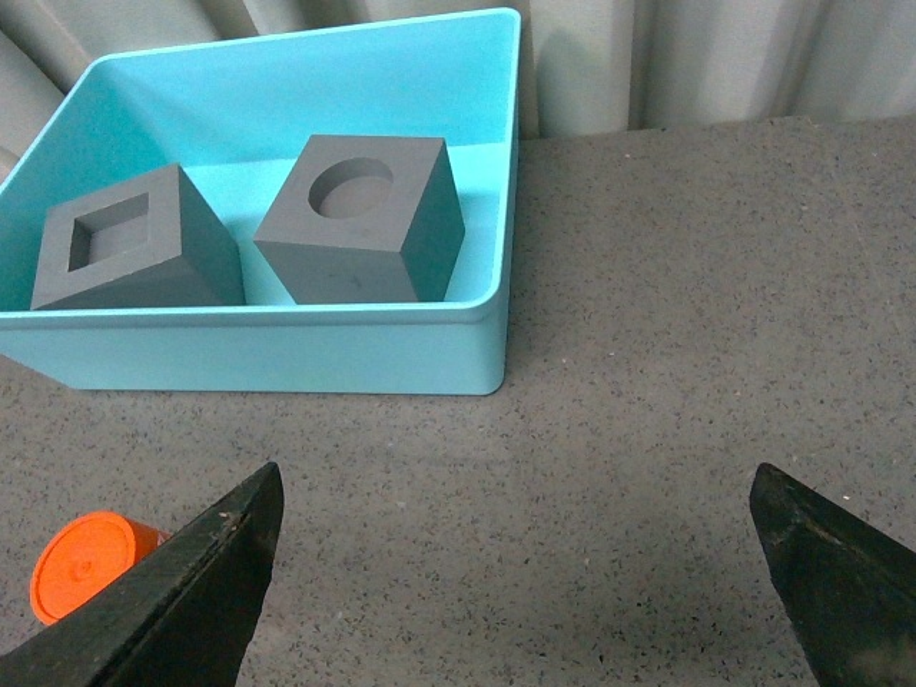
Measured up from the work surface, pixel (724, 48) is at 48 mm.
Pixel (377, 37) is 93 mm above the work surface.
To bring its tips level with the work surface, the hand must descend 195 mm.
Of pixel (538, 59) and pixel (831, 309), pixel (831, 309) is lower.
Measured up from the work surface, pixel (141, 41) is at 107 mm.
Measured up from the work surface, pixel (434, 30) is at 94 mm.
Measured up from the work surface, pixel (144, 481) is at 0 mm.
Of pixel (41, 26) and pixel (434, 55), pixel (434, 55) is lower.
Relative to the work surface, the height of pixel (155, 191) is 82 mm.
